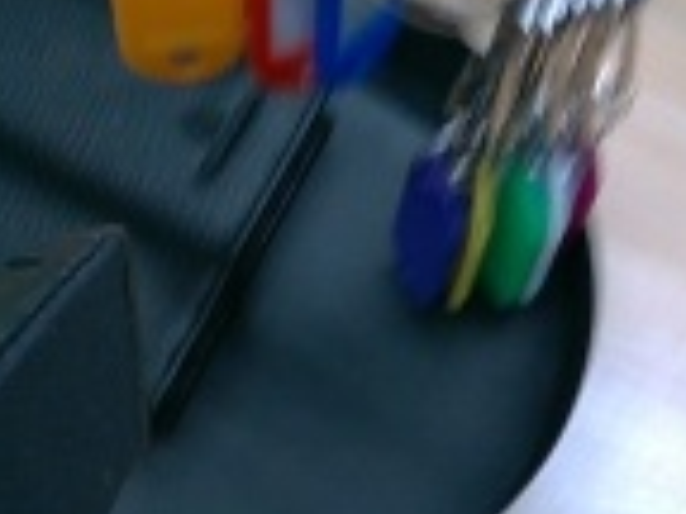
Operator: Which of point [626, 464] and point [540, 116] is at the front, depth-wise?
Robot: point [540, 116]
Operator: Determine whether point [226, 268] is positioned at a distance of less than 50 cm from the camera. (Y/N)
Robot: Y
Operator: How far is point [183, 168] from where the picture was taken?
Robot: 23.9 cm
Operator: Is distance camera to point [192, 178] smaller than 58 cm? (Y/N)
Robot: Y
